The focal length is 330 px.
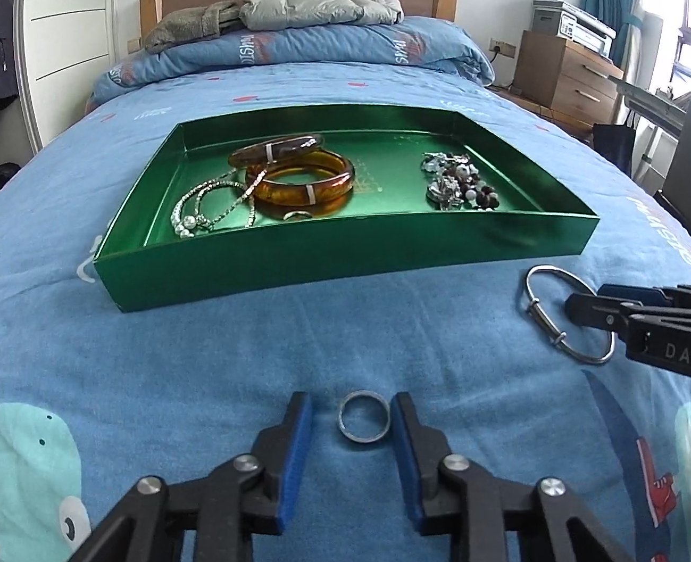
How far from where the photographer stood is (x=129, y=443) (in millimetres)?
96

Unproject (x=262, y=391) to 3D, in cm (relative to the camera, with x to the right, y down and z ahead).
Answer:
(-3.2, 4.1, 11.7)

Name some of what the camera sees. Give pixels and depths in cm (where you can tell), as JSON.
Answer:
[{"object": "folded blue quilt", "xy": [302, 47], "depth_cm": 92.3}, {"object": "napped blue cotton bedspread", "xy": [249, 340], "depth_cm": 13.2}, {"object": "puffy grey jacket", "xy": [314, 5]}]

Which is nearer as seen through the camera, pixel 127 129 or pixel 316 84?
pixel 127 129

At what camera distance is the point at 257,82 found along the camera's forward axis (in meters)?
0.614

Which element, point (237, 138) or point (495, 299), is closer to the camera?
point (495, 299)

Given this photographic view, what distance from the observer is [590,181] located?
1.076 feet

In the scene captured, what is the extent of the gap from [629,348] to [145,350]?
0.215 metres

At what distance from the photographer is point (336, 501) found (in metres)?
0.089

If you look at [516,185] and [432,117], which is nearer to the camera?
[516,185]

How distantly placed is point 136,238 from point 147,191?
0.140ft

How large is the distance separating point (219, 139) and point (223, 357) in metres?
0.249

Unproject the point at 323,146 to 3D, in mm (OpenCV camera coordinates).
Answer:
(-20, -125, 286)

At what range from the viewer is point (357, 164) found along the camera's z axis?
25.7 centimetres

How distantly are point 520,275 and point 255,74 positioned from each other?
0.851 m

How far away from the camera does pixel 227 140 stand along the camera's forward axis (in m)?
0.291

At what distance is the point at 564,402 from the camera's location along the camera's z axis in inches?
4.39

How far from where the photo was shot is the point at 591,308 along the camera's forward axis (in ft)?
0.445
